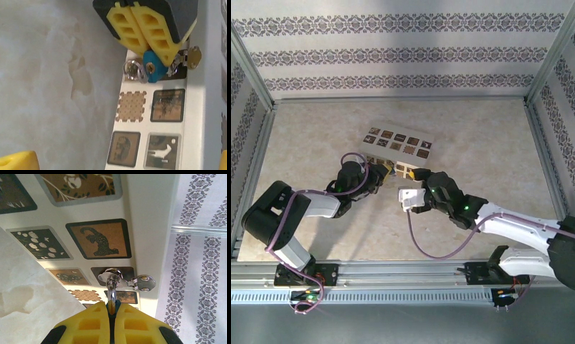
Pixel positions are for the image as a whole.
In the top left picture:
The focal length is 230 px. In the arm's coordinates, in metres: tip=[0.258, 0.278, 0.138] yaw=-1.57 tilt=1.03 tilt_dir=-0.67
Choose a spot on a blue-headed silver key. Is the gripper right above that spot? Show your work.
Blue-headed silver key: at (153, 67)
Spot straight below the gripper: (9, 154)
Gap right in the image ≈ 0.056 m
Gap up in the image ≈ 0.060 m
Image right, in the arm's axes = (cos(yaw), sin(yaw)) = (cos(-1.57), sin(-1.57)) = (0.001, -1.000)
Image up, in the arm's axes = (-sin(yaw), cos(yaw)) = (1.000, 0.001)
Move = gap right * image right + gap up * image up = 0.056 * (0.001, -1.000) + 0.060 * (1.000, 0.001) = (0.060, -0.056) m
Goal = tip + move = (0.258, 0.278) + (0.060, -0.056) = (0.318, 0.222) m
Length of the move = sqrt(0.060^2 + (-0.056)^2) = 0.082 m
Lined up (within 0.02 m)? 0.082 >= 0.02, so no
